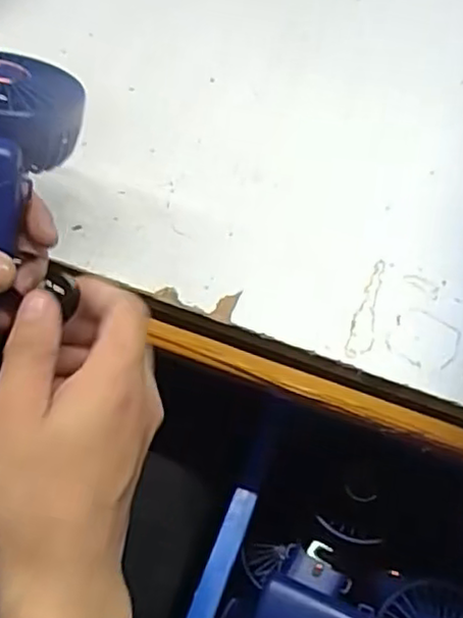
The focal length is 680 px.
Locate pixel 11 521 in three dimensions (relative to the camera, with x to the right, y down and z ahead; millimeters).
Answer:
(-84, 80, 256)

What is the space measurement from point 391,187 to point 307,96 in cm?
9.8

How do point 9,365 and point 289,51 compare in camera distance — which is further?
point 289,51

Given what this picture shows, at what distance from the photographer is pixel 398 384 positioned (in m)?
0.402

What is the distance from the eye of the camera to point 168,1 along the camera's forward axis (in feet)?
1.827

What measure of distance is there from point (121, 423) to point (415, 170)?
29.5 cm

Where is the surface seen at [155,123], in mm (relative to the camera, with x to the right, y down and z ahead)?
(-55, -133, 482)

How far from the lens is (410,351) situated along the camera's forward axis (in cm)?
41.0

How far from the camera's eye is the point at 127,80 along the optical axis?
0.502m

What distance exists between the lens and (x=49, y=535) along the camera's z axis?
258 mm

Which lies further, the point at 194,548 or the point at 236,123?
the point at 194,548

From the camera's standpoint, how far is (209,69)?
508 mm

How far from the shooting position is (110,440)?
0.890 ft

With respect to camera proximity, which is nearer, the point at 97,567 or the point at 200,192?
the point at 97,567

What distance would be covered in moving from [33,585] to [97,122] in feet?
1.070

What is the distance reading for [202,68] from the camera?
1.671 ft

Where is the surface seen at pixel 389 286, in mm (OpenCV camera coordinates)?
(97, -15, 429)

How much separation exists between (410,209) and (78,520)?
299mm

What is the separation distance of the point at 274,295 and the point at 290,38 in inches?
9.10

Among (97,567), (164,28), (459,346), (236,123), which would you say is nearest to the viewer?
(97,567)

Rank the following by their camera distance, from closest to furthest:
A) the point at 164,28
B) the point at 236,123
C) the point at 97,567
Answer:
the point at 97,567 < the point at 236,123 < the point at 164,28

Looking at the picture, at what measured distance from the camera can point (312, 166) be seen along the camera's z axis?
0.468 m

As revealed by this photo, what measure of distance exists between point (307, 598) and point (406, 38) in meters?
0.424
